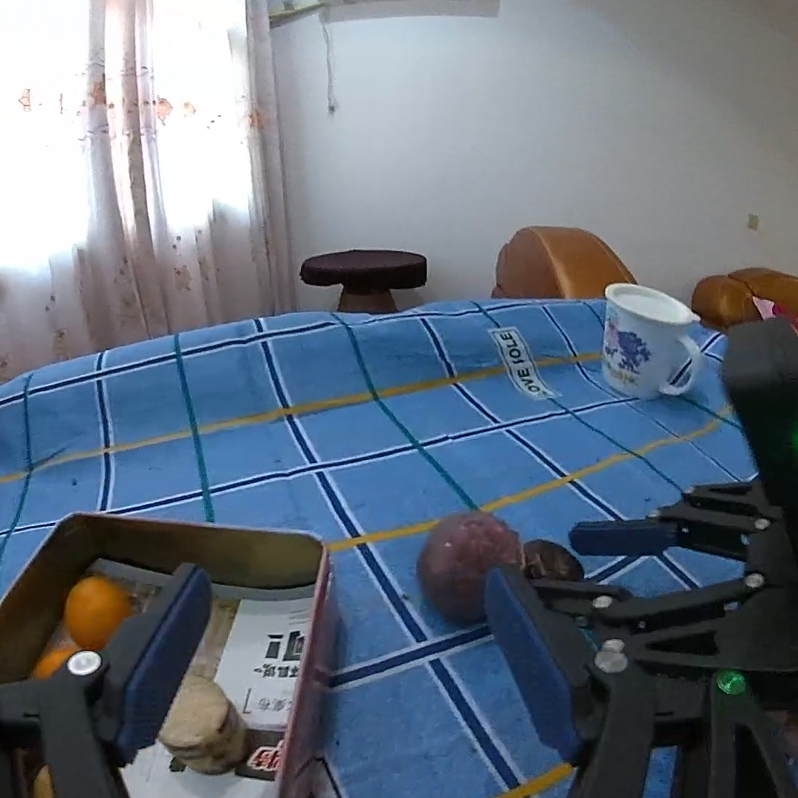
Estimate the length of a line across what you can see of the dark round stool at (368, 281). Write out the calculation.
Physical size ≈ 56.7 cm
Opposite edges: (302, 281), (426, 281)
Size in pixels = 426 − 302 = 124 px
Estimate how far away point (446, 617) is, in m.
0.198
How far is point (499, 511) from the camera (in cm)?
26.7
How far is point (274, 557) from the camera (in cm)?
20.6
